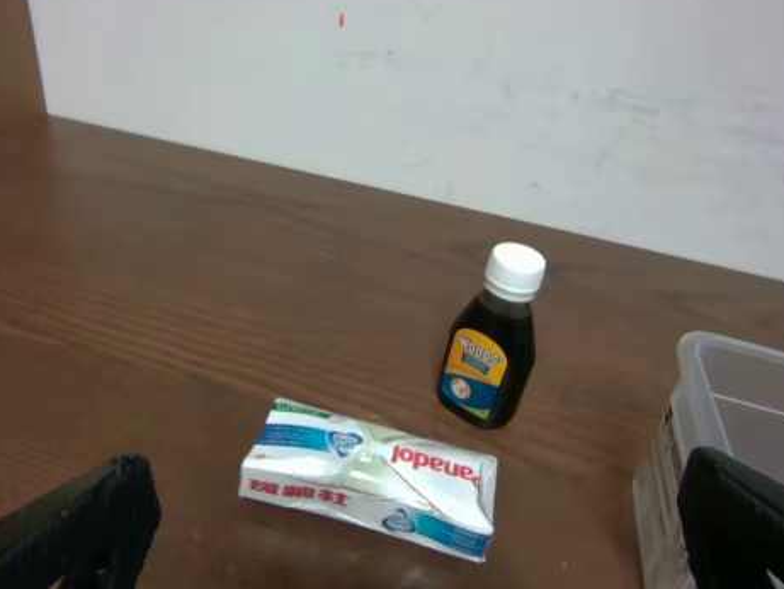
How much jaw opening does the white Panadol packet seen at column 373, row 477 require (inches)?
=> I'd estimate 1.9 in.
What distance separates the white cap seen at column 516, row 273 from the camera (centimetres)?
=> Around 28.9 cm.
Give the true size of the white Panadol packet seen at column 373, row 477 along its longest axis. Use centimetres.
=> I'd put the white Panadol packet seen at column 373, row 477 at 11.8 cm.
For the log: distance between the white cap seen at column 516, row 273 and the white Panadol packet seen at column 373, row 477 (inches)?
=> That's roughly 4.9 in.
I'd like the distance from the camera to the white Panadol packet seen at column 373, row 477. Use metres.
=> Somewhere near 0.259 m.
